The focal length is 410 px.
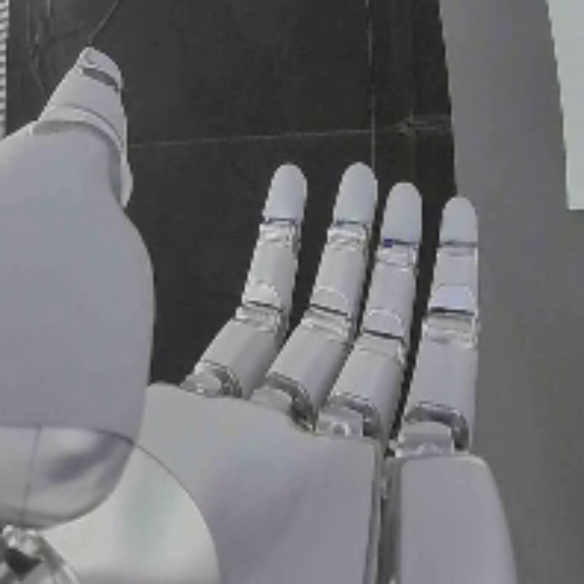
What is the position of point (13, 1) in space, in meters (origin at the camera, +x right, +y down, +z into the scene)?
(-0.938, -0.787, 0.978)

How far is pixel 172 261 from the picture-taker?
3.081 feet

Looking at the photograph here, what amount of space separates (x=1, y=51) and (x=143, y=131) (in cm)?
74.7

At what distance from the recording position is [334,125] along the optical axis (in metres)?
0.78

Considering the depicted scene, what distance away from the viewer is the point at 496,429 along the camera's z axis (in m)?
0.33

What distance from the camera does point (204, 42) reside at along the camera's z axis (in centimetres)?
82.3

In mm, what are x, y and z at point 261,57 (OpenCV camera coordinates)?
(-53, -397, 794)

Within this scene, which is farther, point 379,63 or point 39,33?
point 39,33

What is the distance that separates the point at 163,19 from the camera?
84.1cm

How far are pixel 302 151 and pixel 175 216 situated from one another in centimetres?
33.1

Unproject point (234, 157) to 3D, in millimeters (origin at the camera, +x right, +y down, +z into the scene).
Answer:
(-123, -235, 852)

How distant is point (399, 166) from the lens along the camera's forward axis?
0.74m

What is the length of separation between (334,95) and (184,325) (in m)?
0.55

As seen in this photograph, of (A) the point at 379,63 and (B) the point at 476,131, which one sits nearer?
(B) the point at 476,131

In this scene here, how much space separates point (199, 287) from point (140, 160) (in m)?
0.29

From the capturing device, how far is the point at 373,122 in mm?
749

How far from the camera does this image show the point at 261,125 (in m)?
0.82

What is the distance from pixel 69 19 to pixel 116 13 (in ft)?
0.65

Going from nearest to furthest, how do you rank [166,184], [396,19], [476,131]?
[476,131] < [396,19] < [166,184]

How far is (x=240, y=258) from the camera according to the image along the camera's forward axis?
88.1 cm

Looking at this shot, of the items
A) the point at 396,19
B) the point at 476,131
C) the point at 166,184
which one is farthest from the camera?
the point at 166,184

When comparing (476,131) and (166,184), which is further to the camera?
(166,184)

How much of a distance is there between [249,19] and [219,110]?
178 millimetres
